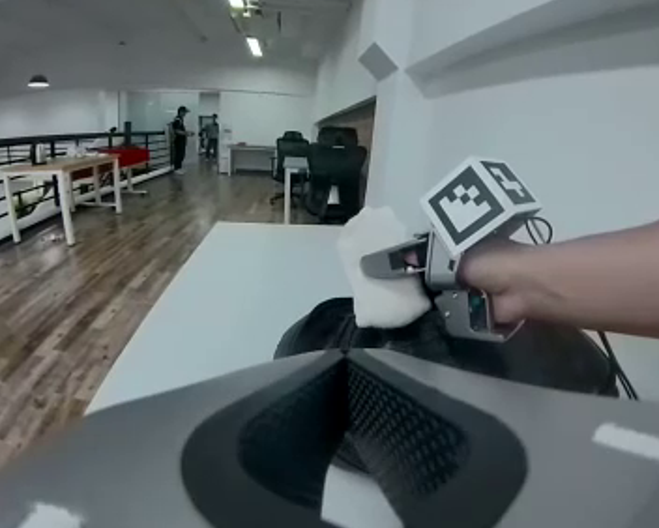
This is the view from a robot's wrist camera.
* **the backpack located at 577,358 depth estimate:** 24.5 centimeters
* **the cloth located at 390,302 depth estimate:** 32.9 centimeters
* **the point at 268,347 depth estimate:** 40.6 centimeters
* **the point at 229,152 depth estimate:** 525.6 centimeters
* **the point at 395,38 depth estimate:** 123.2 centimeters
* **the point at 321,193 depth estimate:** 236.7 centimeters
